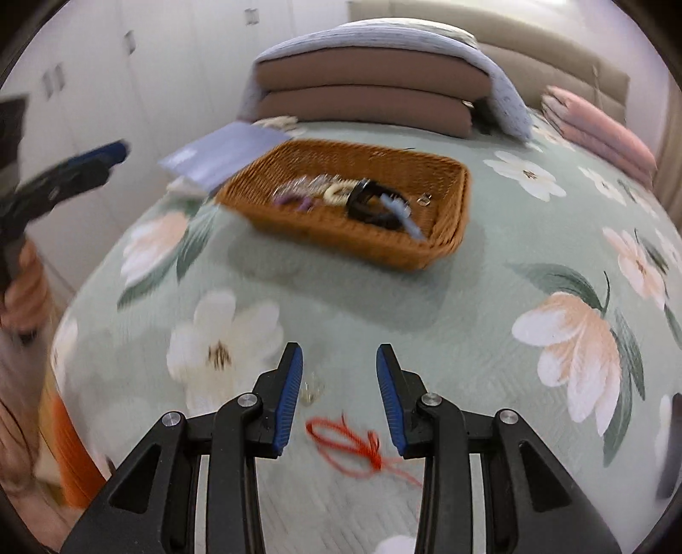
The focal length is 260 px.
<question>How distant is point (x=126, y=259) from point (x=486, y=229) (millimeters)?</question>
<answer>549 mm</answer>
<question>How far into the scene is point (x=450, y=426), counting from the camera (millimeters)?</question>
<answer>62 mm</answer>
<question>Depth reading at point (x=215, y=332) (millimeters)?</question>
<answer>236 mm</answer>
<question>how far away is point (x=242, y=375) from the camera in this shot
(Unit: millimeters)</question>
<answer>208 mm</answer>
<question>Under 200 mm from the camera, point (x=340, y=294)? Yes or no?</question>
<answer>no</answer>
